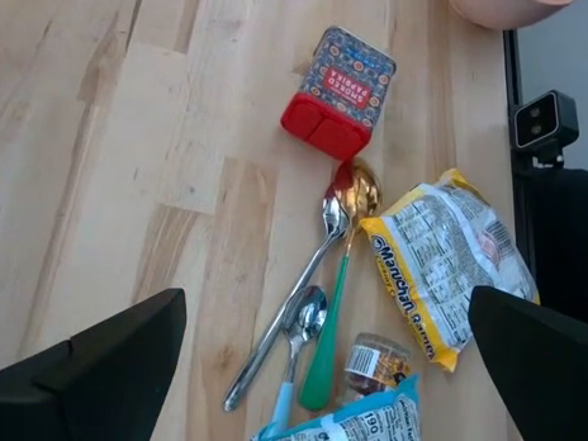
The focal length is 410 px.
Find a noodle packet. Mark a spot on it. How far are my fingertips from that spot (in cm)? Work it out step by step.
Where the fingertips would meet: pixel (329, 303), depth: about 11.0 cm
Noodle packet: pixel (441, 241), depth: about 30.5 cm
Forward = object depth - fingertip depth = 30.5 - 11.0 = 19.5 cm
Right of the fingertips: about 10.2 cm
Down from the fingertips: about -1.2 cm
Total distance = sqrt(forward^2 + right^2 + down^2) = sqrt(19.5^2 + 10.2^2 + (-1.2)^2) = 22.0 cm
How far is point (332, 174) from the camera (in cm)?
33.8
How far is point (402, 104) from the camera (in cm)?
38.0
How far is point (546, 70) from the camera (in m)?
1.729
